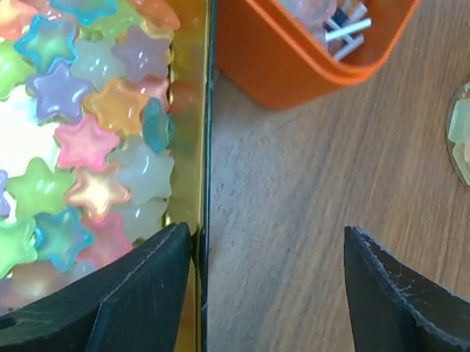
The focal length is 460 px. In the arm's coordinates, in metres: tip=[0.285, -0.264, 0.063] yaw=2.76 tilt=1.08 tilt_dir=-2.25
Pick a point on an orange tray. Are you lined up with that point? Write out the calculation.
Orange tray: at (267, 52)
Where the gripper would land if lowered straight down: (209, 235)
Offset right in the picture ≈ 0.005 m
Offset up in the picture ≈ 0.068 m
Picture right, in the arm's axes = (cos(yaw), sin(yaw)) = (cos(2.76), sin(2.76)) = (-0.928, 0.372)
Picture up, in the arm's axes = (-sin(yaw), cos(yaw)) = (-0.372, -0.928)
Move = offset right * picture right + offset up * picture up = 0.005 * (-0.928, 0.372) + 0.068 * (-0.372, -0.928) = (-0.030, -0.061) m
New position = tip + move = (0.285, -0.264) + (-0.030, -0.061) = (0.255, -0.325) m
Distance to move = sqrt((-0.030)^2 + (-0.061)^2) = 0.068 m
Lined up (within 0.02 m)? 0.068 >= 0.02, so no
